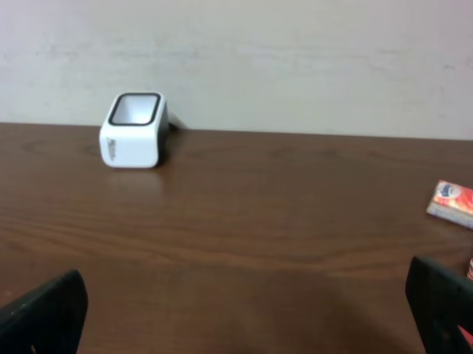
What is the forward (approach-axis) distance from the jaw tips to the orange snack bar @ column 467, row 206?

24.6 cm

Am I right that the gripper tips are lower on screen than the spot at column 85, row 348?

no

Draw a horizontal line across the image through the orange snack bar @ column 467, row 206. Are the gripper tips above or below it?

below

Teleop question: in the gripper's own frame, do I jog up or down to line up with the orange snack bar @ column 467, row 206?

down

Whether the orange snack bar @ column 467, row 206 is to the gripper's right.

yes

